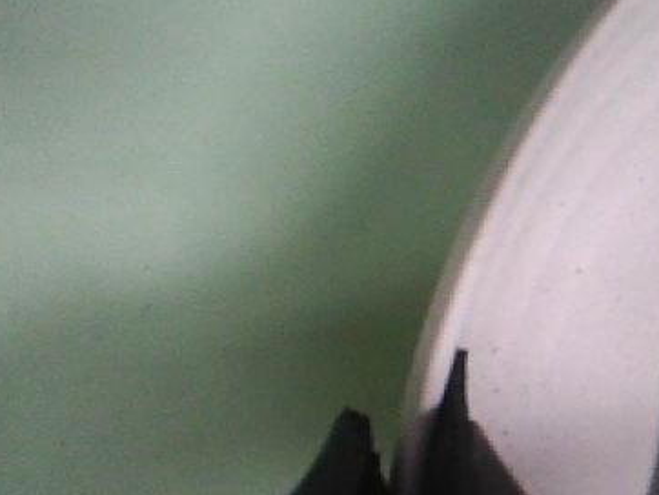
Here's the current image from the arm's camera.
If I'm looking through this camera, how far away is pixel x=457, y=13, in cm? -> 20.7 centimetres
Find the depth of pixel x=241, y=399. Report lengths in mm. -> 174 millimetres
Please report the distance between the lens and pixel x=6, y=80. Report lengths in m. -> 0.164 metres
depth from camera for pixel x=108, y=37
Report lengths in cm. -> 17.2 centimetres
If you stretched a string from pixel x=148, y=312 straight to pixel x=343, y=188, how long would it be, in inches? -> 1.9 inches
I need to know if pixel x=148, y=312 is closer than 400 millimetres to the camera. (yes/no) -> Yes
